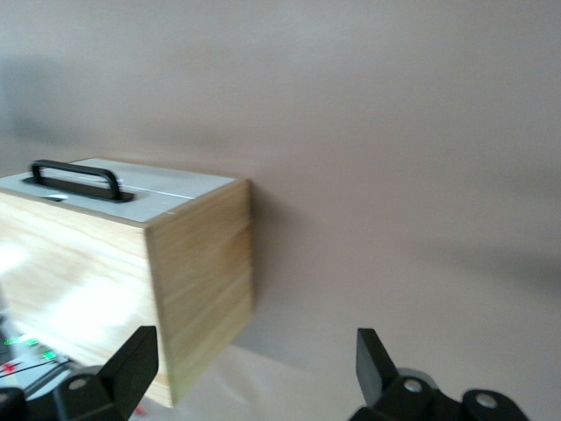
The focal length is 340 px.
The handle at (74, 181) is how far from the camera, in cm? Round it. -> The depth is 48 cm.
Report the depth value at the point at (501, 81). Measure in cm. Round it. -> The point at (501, 81) sits about 34 cm away.
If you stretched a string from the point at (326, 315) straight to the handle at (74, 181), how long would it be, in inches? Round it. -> It comes to 16 in.
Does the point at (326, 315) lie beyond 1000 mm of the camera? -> No
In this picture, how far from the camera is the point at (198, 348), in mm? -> Close to 453 mm.
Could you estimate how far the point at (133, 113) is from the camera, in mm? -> The point at (133, 113) sits about 568 mm away.
